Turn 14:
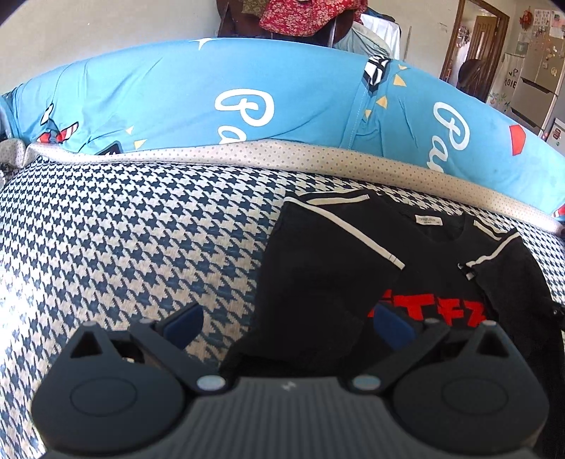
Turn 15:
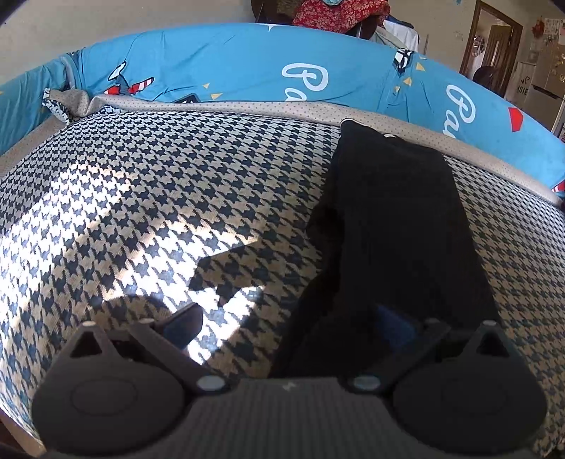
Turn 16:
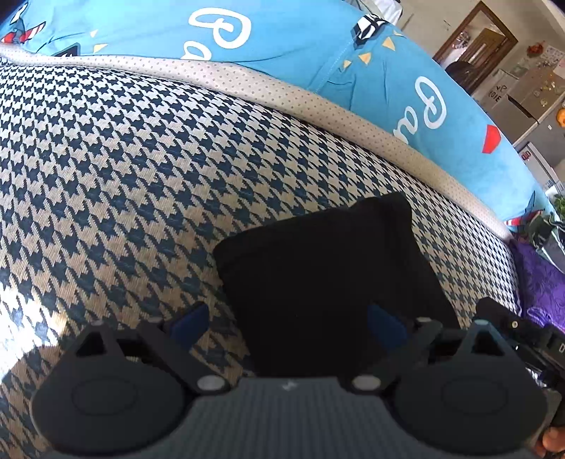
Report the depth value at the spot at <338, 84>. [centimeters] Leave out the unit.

31.2

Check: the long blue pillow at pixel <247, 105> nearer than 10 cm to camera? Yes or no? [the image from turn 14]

No

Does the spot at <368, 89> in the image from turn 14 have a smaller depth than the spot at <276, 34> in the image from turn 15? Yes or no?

Yes

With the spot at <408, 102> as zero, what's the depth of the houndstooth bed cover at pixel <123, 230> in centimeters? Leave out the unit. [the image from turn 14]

-6.5

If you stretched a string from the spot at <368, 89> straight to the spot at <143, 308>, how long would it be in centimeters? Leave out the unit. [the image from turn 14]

38.4

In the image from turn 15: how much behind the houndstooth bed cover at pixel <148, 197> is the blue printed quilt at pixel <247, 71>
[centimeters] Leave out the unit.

14.5

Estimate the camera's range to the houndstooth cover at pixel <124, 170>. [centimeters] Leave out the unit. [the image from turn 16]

18.6

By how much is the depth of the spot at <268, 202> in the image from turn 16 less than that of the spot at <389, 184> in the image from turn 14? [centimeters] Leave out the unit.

12.7

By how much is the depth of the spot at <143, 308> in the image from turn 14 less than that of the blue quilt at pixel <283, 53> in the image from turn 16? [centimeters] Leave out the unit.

7.0

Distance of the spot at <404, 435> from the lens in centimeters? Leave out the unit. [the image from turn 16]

4.3

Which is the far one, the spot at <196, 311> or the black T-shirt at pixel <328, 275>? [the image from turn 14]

black T-shirt at pixel <328, 275>

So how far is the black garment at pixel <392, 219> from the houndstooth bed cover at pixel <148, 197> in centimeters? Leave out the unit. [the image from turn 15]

26.4

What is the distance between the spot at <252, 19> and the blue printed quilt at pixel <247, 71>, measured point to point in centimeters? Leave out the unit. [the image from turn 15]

118.8

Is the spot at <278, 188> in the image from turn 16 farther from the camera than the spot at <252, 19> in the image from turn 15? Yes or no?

No

